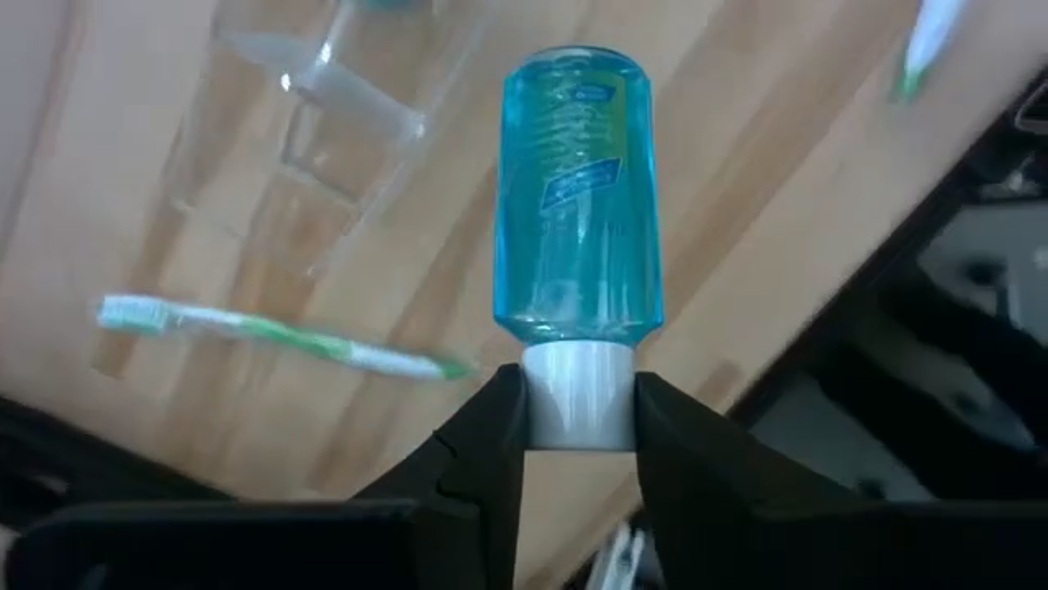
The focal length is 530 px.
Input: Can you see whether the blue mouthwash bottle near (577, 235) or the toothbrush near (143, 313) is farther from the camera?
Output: The toothbrush.
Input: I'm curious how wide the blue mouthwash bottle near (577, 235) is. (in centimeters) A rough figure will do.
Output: 3 cm.
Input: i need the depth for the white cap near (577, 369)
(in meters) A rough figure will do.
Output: 0.10 m.
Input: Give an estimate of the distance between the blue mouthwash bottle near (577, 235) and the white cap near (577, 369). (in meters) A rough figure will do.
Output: 0.03 m.
